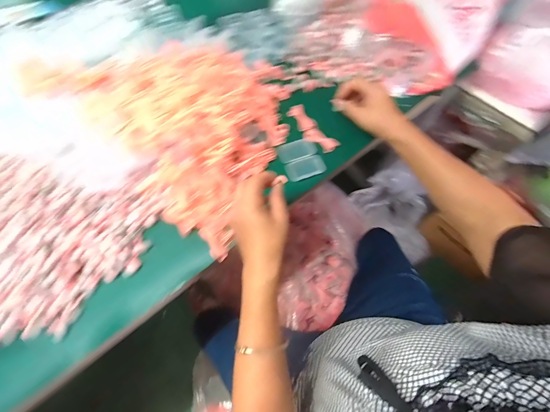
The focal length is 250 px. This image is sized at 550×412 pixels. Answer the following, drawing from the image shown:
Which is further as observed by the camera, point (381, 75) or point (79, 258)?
point (381, 75)

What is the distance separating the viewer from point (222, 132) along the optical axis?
405 mm

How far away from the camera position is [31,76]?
459mm

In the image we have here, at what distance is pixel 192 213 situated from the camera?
0.387 metres

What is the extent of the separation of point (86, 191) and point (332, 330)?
1.524 feet

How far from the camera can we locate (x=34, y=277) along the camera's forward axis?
1.140ft

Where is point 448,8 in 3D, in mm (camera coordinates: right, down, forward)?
(300, -340, 438)

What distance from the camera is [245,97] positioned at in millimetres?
463

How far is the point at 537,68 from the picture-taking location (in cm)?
51.6

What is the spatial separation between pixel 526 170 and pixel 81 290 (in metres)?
0.966

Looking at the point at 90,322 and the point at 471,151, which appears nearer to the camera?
the point at 90,322

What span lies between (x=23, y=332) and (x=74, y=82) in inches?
15.16

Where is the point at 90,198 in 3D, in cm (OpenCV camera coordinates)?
(-27.6, -1.1, 38.1)

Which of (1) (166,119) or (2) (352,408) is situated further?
(1) (166,119)

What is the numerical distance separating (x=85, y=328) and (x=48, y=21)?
712 mm

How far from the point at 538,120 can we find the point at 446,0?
0.357m

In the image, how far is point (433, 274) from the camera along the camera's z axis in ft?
3.262

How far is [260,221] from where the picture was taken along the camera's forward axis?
0.964 ft

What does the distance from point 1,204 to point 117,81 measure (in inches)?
9.90

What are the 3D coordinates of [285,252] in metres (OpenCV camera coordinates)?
(0.029, 0.128, 0.696)

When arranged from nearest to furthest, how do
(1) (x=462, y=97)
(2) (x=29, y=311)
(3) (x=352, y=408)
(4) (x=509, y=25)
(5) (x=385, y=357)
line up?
(3) (x=352, y=408)
(5) (x=385, y=357)
(2) (x=29, y=311)
(4) (x=509, y=25)
(1) (x=462, y=97)

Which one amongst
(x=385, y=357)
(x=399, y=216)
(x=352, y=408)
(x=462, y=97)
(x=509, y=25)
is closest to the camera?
(x=352, y=408)

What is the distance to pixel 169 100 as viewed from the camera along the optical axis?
0.399m
